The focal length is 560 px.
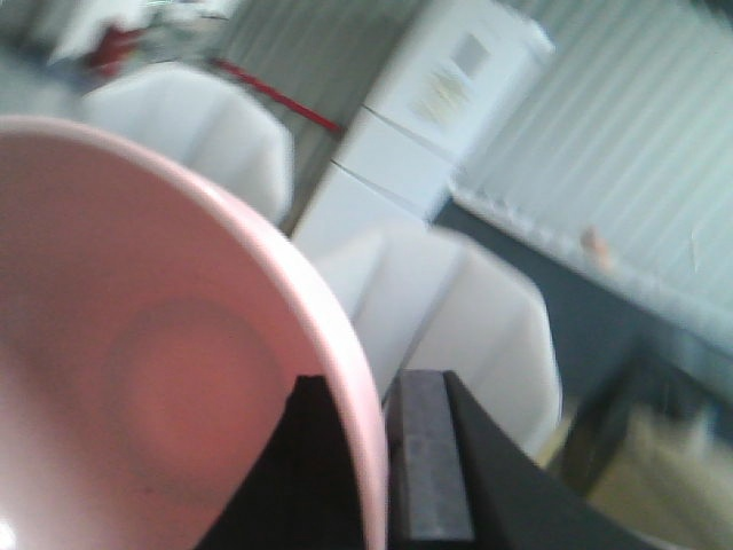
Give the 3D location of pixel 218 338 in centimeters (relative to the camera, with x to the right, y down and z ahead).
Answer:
(-4.0, 2.1, 15.5)

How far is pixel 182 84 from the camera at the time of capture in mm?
1361

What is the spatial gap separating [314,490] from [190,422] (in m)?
0.088

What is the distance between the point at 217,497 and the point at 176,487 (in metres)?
0.012

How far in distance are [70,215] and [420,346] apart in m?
0.899

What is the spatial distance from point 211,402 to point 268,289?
0.139 ft

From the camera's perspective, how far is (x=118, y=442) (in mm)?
160

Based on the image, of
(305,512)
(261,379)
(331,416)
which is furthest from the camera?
(261,379)

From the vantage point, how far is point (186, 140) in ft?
4.516

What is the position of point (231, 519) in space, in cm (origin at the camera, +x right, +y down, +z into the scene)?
(-1.7, 3.4, 7.4)

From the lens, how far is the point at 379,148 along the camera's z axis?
289.4cm

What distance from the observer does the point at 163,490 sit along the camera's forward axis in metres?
0.157

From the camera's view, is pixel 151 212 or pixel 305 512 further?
pixel 151 212

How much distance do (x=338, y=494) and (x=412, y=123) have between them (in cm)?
286.9

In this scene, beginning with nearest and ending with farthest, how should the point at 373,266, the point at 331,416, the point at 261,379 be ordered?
the point at 331,416 < the point at 261,379 < the point at 373,266

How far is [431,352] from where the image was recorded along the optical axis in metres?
0.993

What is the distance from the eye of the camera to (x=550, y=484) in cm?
8.0

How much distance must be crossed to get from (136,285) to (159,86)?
1311 mm

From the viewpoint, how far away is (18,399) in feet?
0.502

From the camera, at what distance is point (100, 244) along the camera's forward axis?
14.3cm

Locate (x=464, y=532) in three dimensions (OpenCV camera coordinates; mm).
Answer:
(14, 37, 78)

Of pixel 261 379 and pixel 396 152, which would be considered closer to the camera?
pixel 261 379
